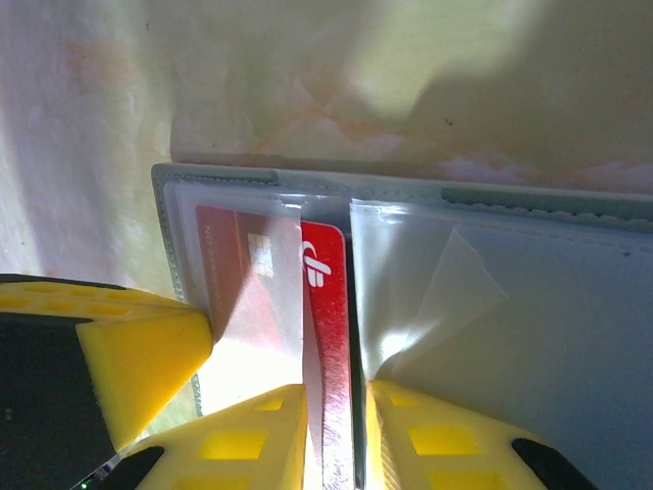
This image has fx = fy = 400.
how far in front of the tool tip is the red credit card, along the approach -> approx. 9 millimetres
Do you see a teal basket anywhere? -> no
